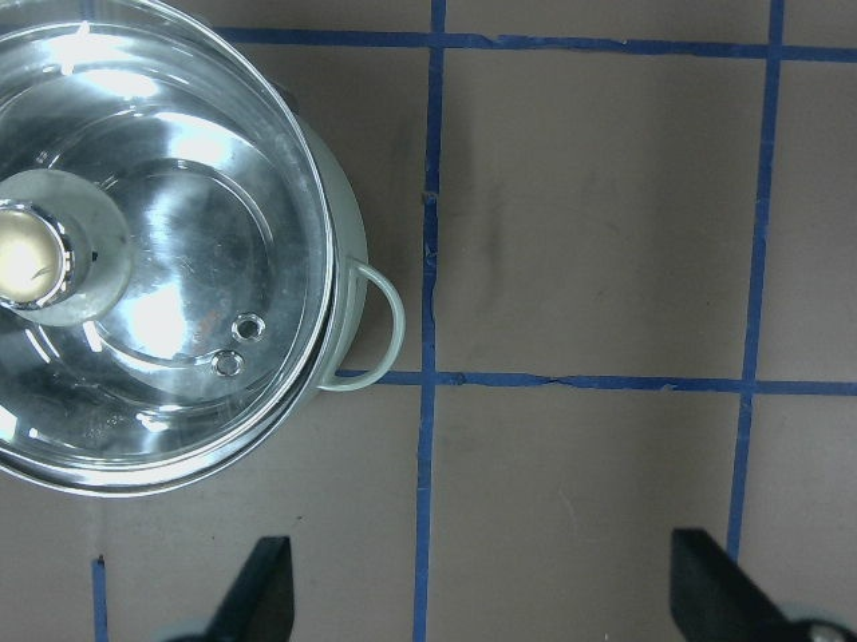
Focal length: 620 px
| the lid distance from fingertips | 13.0 inches. |
